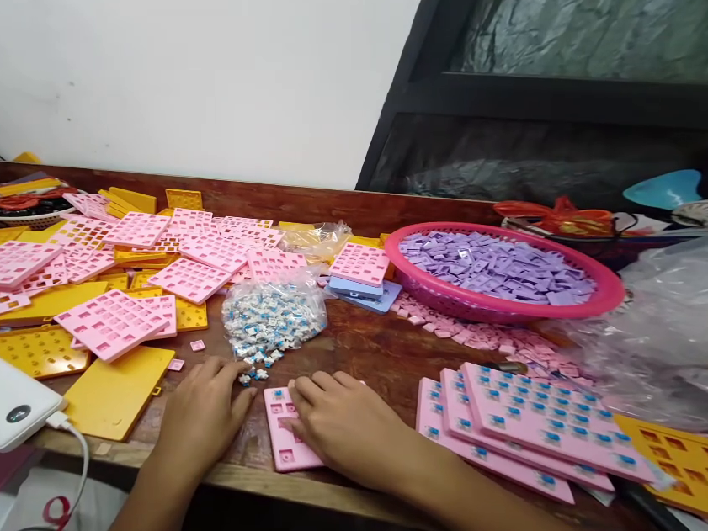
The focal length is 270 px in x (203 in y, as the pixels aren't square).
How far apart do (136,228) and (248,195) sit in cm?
31.3

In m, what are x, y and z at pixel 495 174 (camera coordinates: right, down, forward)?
(0.356, -0.328, 0.899)

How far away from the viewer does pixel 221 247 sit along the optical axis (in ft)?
1.699

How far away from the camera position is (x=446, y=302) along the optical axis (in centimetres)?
54.1

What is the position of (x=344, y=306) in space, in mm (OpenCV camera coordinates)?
(-21, 105, 548)

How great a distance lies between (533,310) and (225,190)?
0.705 metres

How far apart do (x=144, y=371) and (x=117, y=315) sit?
11.7cm

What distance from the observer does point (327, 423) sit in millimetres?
258

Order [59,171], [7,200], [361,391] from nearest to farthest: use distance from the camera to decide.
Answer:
[361,391] < [7,200] < [59,171]

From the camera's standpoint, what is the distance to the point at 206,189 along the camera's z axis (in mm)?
644

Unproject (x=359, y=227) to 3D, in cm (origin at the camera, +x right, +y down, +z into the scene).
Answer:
(0.9, -14.8, 83.3)

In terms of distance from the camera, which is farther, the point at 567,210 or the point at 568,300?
the point at 567,210

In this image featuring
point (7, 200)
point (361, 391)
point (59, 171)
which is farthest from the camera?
point (59, 171)

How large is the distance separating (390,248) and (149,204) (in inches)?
26.99

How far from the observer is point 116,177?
0.586 meters

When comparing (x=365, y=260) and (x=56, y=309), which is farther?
(x=365, y=260)

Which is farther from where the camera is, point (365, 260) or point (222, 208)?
point (222, 208)

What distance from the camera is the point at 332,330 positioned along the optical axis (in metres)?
0.480

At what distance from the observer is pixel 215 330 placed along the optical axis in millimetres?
401

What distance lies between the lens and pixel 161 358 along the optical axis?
31.2 cm

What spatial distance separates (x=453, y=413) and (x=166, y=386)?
35.2cm

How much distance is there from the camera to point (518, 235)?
0.740 meters

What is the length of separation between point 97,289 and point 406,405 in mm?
552
